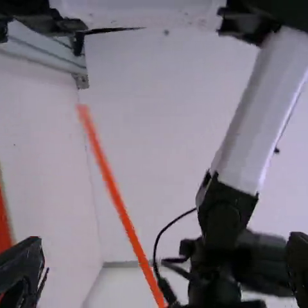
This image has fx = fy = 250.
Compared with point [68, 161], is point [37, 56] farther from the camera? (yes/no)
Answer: no
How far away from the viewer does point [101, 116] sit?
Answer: Maybe 812 mm.
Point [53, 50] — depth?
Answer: I'd estimate 588 mm.
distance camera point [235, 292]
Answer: Estimated at 247 mm.
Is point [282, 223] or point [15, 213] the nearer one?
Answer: Should be point [15, 213].
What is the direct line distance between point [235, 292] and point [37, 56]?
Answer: Roughly 546 mm in a straight line.
